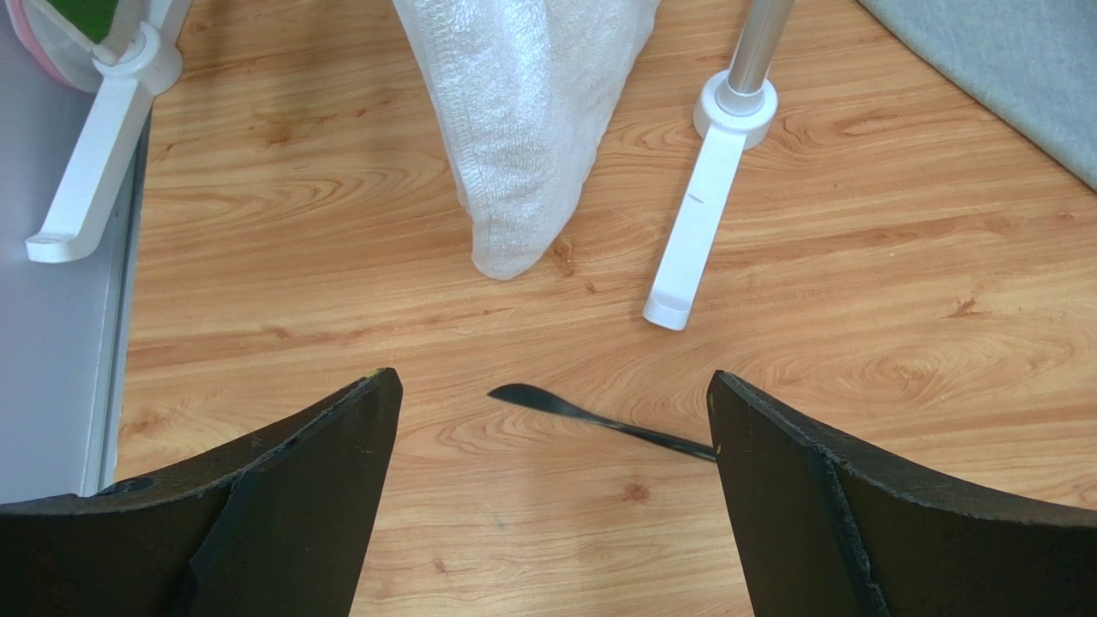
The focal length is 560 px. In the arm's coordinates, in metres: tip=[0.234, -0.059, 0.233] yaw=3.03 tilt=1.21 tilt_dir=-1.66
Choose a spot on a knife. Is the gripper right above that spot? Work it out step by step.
Knife: at (599, 420)
Spot straight below the gripper: (574, 456)
Offset right in the image ≈ 0.016 m
Offset up in the image ≈ 0.024 m
Image right, in the arm's axes = (cos(yaw), sin(yaw)) = (cos(3.03), sin(3.03)) = (-0.994, 0.111)
Image up, in the arm's axes = (-sin(yaw), cos(yaw)) = (-0.111, -0.994)
Move = offset right · image right + offset up · image up = 0.016 · (-0.994, 0.111) + 0.024 · (-0.111, -0.994) = (-0.019, -0.022) m
New position = tip + move = (0.234, -0.059) + (-0.019, -0.022) = (0.215, -0.081) m
Distance to move = √((-0.019)² + (-0.022)²) = 0.029 m
Lined up (within 0.02 m)? 0.029 ≥ 0.02, so no
